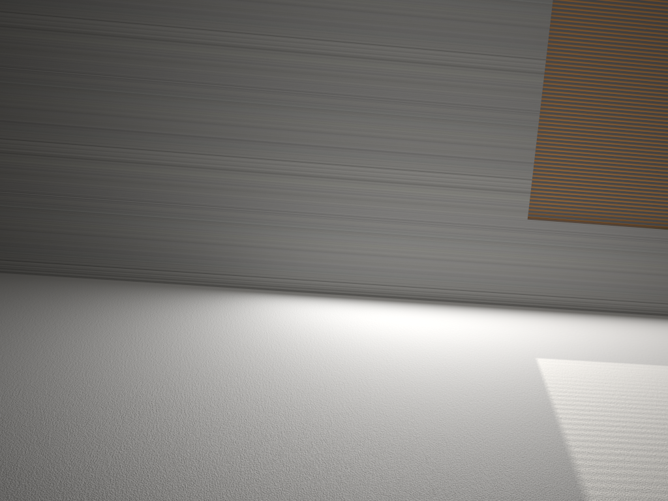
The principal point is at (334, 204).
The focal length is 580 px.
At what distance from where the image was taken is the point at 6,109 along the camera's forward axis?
13.2ft

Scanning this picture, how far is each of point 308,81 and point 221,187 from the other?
3.23 feet

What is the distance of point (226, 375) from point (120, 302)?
1321 millimetres

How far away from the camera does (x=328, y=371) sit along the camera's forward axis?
2848 millimetres

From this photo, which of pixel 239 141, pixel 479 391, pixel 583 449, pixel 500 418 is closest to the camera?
pixel 583 449

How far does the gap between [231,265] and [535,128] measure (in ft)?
8.00

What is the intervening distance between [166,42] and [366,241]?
200cm

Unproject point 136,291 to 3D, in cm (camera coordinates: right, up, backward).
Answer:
(-136, -60, -395)

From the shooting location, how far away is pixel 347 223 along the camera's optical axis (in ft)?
13.9

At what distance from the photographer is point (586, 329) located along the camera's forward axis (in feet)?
12.8

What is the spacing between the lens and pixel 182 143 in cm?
412

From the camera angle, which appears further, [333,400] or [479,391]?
[479,391]

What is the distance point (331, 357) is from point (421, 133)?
6.12 ft

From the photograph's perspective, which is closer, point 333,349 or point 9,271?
point 333,349

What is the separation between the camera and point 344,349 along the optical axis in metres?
3.17

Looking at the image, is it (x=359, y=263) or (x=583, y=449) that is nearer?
(x=583, y=449)

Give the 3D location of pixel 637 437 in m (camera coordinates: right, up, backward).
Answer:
(1.27, -0.98, -2.41)

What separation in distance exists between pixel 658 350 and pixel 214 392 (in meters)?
2.75

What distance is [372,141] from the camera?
417 centimetres

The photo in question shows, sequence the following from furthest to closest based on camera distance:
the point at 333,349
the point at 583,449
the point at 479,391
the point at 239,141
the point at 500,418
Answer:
the point at 239,141 > the point at 333,349 > the point at 479,391 > the point at 500,418 > the point at 583,449

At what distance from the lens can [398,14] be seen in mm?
4083

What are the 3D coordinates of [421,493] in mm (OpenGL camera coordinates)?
(287, -953, -1901)

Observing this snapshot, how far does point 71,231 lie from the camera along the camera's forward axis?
4.15 meters
